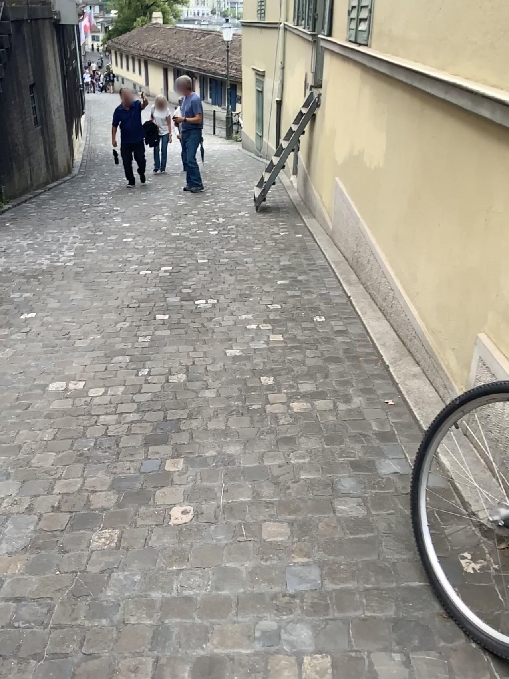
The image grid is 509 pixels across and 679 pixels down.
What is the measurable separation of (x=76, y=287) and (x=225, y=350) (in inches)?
71.0

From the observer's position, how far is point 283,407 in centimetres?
292

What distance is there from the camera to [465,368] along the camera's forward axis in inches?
101

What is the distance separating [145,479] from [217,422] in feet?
1.63

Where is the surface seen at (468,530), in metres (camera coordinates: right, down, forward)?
(0.70, 0.62, 2.05)

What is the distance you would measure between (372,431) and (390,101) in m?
2.28

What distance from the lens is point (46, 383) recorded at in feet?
10.7

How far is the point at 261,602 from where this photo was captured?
181cm

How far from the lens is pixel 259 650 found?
5.47 ft

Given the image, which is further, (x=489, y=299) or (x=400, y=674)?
(x=489, y=299)

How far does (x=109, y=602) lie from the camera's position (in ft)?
6.01

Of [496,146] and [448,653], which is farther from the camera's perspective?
[496,146]

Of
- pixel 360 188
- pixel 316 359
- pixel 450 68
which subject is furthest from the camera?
pixel 360 188

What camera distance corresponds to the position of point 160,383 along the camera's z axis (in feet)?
10.5

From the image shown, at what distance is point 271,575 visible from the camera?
191 cm

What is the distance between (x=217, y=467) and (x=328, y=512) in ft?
1.63

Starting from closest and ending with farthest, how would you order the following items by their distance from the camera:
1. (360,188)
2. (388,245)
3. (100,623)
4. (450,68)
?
(100,623) → (450,68) → (388,245) → (360,188)

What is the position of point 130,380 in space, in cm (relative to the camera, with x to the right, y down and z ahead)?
(-63, 21, 326)

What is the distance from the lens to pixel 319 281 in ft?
16.3

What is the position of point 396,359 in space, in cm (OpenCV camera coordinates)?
(75, 10, 332)

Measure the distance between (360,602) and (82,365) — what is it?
7.07 feet

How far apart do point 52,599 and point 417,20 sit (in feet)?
10.5

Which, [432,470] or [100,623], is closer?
[100,623]
